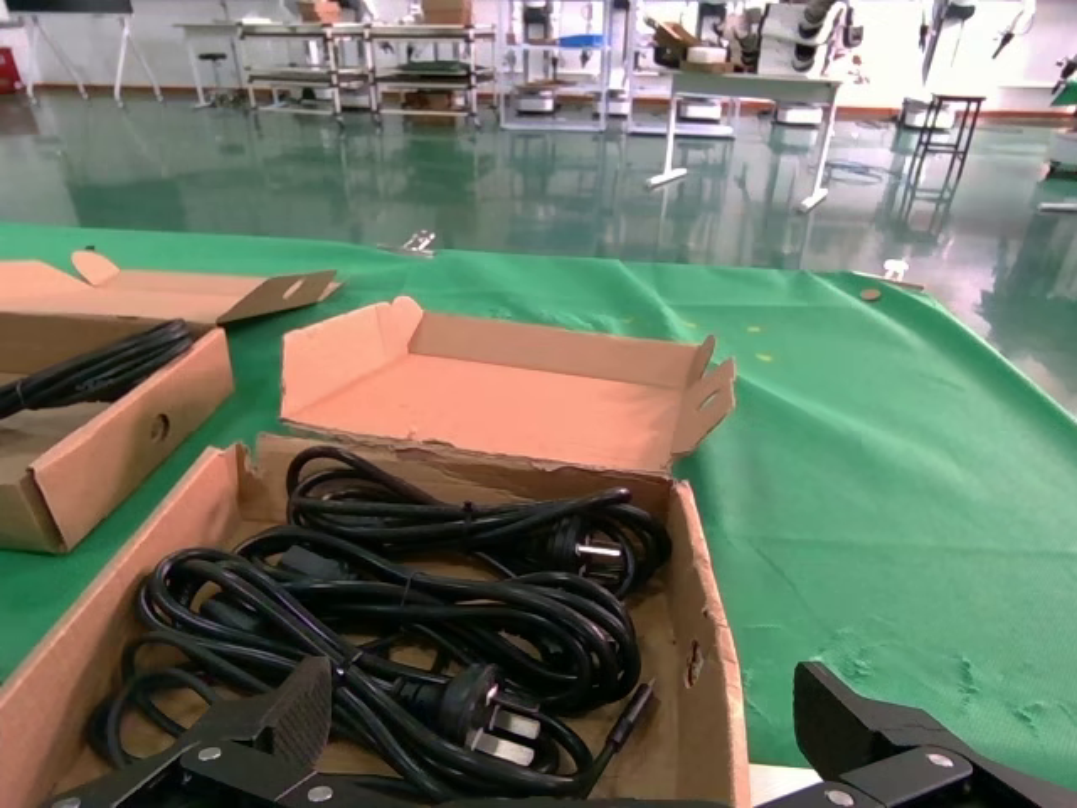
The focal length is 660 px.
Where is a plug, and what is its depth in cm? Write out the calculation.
Pixel: (461, 711)
Edges: (406, 682), (539, 726)
Span in the image = √((539 - 406)² + (726 - 682)²) = 140 px
Actual span ≈ 5.3 cm
Depth = focal length · actual span / span in the image = 660 · 5.3 / 140 = 25.0 cm
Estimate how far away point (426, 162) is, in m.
3.859
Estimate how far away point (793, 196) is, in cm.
331.9
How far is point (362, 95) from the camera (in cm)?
501.7
